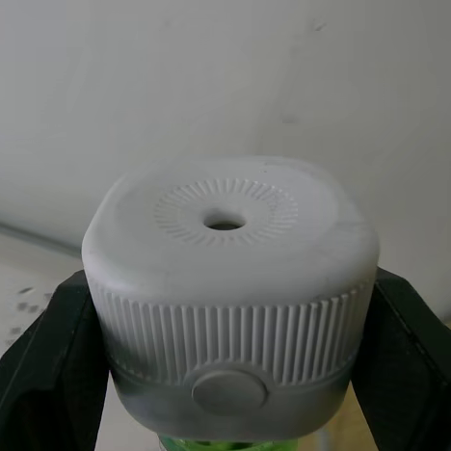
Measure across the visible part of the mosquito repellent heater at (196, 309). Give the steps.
Actual span ≈ 5.0 cm
Edge pixels: (95, 309), (367, 309)
Span in the image = 367 - 95 = 272 px
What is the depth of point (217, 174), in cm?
9.2
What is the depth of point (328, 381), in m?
0.070
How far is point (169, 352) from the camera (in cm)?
6.5
